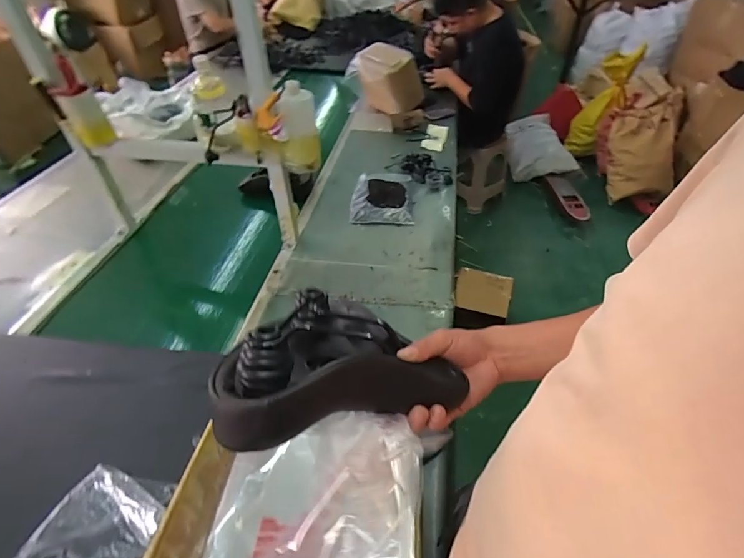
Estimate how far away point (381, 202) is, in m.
1.497
